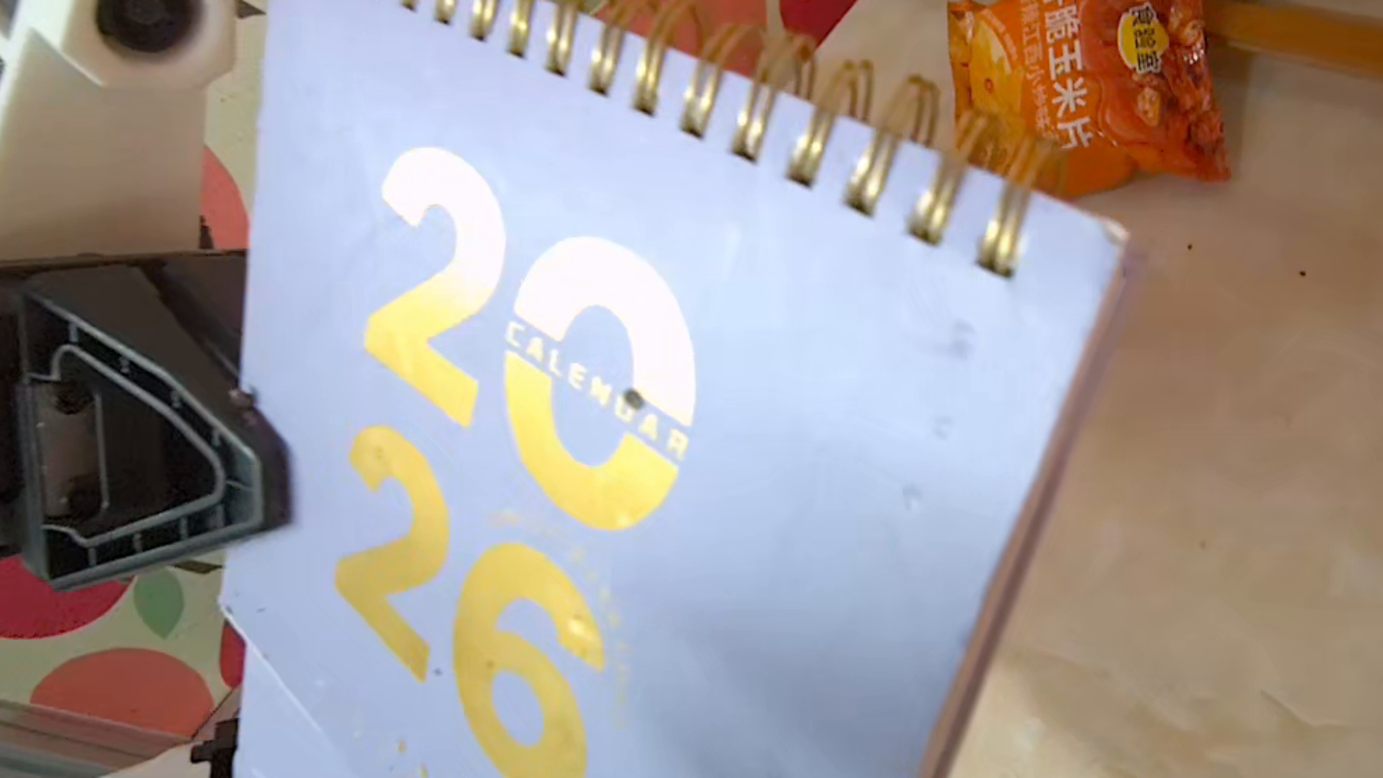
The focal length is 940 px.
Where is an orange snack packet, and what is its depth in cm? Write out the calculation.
Position in the image: (1080, 60)
Edge pixels: (954, 79), (1204, 40)
Size in the image = sqrt((1204 - 954)^2 + (79 - 40)^2) = 253 px
Real size: about 12.8 cm
Depth = focal length * real size / size in the image = 940 * 12.8 / 253 = 47.6 cm
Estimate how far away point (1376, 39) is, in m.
0.397
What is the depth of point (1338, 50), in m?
0.406
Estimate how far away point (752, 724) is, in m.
0.123
